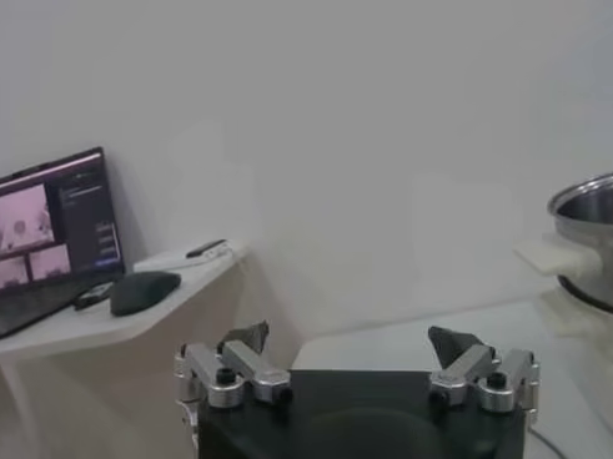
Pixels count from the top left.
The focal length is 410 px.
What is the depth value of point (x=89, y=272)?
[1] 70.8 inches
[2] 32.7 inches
[2] 32.7 inches
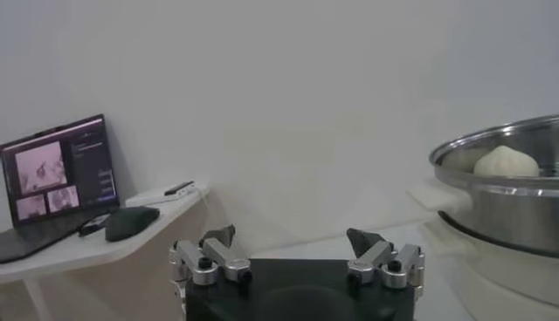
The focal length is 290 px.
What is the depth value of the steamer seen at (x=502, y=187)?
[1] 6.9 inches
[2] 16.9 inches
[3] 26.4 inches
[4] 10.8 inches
[4] 10.8 inches
